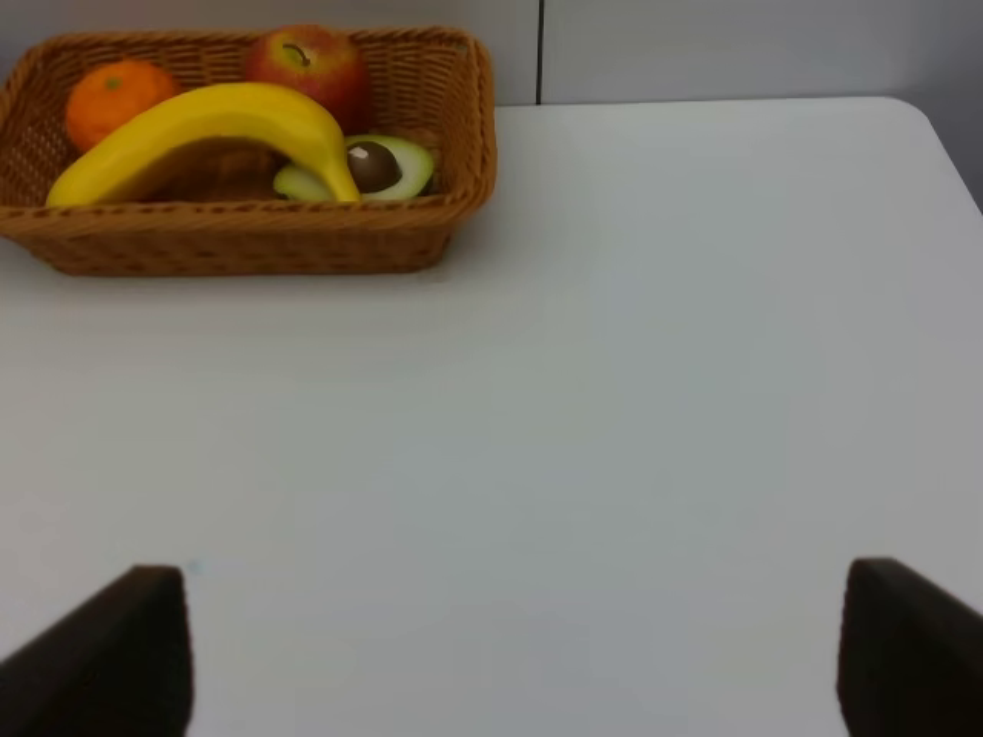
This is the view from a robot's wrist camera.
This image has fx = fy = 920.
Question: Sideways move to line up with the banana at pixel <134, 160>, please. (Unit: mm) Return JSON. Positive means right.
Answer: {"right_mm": -191}

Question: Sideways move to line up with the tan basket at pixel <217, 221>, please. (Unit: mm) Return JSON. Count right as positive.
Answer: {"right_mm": -133}

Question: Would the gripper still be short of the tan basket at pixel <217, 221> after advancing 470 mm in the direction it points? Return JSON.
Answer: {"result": false}

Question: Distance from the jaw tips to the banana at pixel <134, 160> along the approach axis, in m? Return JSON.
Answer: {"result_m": 0.402}

